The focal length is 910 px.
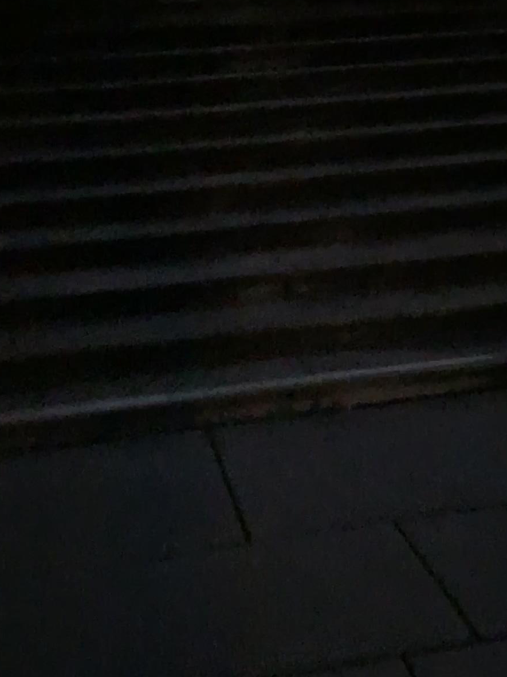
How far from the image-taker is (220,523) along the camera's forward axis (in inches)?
106

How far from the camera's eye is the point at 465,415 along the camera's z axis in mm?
3453

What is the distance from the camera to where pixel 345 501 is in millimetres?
2811

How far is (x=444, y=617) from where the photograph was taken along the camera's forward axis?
2.21m

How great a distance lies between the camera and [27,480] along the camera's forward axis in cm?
303

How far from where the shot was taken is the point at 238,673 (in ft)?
6.67

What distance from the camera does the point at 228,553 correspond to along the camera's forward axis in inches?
99.6

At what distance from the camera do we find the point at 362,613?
2.24 meters

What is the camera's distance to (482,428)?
3.32 metres

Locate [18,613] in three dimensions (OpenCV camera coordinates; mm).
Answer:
(-591, 692, 2276)
